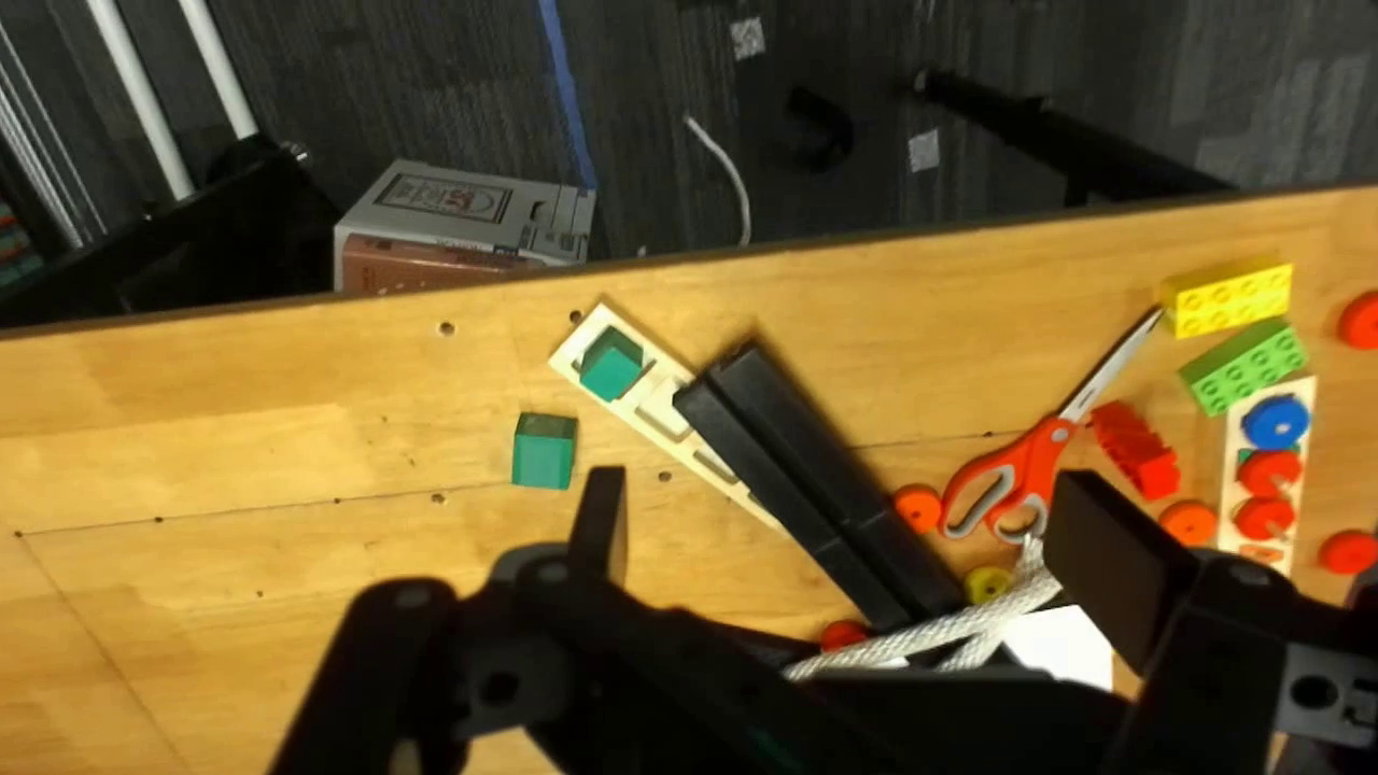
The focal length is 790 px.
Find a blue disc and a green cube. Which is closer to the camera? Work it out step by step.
Blue disc: at (1279, 418), depth: about 52.7 cm
Green cube: at (609, 369), depth: about 47.3 cm
Comparison: 47.3 < 52.7
Closer to the camera: green cube
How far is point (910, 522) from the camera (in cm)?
56.2
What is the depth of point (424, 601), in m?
0.106
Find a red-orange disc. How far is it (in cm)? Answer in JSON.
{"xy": [1270, 464], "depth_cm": 54.6}
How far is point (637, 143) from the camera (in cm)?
135.3
